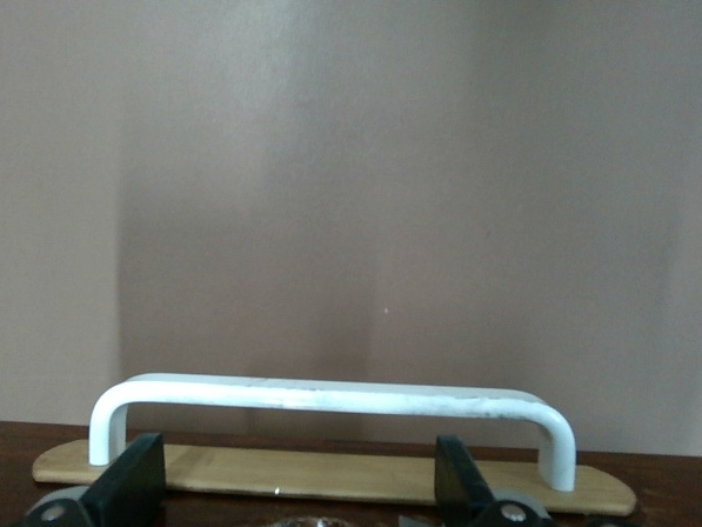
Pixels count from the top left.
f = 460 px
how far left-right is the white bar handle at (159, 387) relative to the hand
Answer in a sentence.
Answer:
I'd say 5 cm to the left.
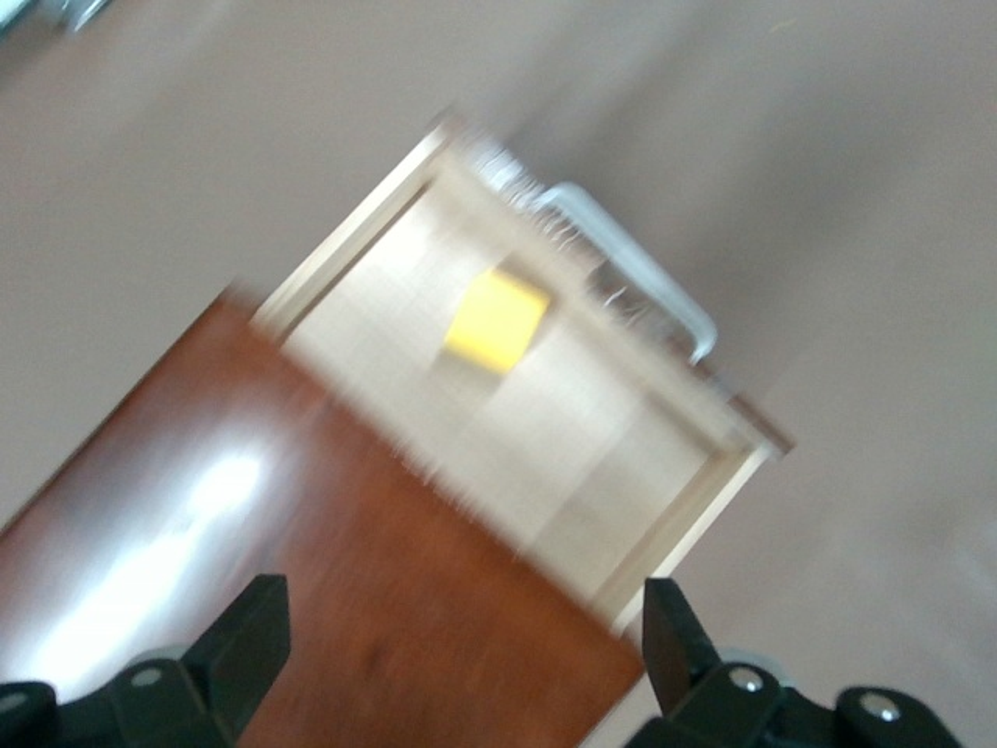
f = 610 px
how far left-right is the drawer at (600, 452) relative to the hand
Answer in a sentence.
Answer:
I'd say 8 cm to the right.
